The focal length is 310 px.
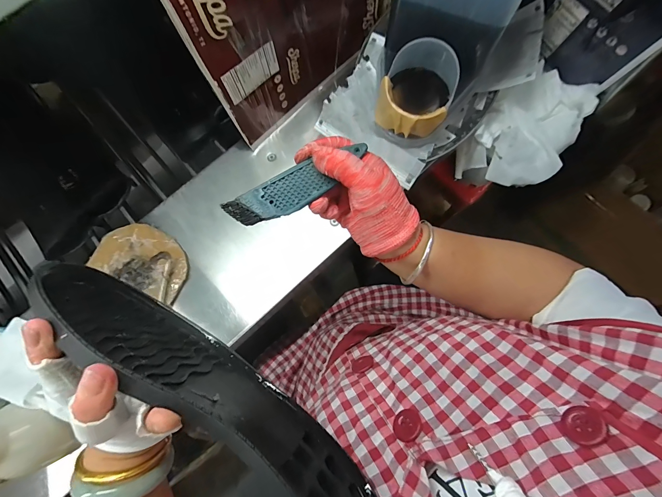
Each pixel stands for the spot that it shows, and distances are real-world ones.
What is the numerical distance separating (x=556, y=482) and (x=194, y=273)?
962 mm

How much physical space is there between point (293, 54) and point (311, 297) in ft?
2.72

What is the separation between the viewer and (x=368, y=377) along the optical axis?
0.29m

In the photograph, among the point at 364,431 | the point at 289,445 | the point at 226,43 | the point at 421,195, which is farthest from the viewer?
the point at 421,195

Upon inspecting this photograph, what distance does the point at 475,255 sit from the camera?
29.5cm

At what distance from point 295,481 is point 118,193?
0.52 metres

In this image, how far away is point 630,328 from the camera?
0.21 meters

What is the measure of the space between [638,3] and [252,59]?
0.47 metres

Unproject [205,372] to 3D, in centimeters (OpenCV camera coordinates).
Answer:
(-8.6, 8.4, 21.0)

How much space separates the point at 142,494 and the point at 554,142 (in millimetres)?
627

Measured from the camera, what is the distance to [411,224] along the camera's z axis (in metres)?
0.27

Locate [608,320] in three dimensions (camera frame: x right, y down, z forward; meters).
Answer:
(0.204, 0.053, 0.227)

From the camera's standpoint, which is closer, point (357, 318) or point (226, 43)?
point (226, 43)

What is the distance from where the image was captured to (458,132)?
1.445 feet

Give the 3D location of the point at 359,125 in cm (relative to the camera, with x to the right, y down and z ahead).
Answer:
(4.0, -17.2, 43.1)

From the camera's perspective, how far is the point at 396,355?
0.972 ft

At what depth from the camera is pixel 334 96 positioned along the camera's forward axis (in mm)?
447

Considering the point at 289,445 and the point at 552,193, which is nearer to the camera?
the point at 289,445

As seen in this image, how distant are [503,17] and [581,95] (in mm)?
230

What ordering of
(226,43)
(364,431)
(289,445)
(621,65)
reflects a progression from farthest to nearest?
(621,65) → (226,43) → (364,431) → (289,445)

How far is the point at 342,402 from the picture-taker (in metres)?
0.28

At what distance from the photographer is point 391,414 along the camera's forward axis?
25.6 centimetres

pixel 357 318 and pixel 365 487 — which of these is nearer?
pixel 365 487
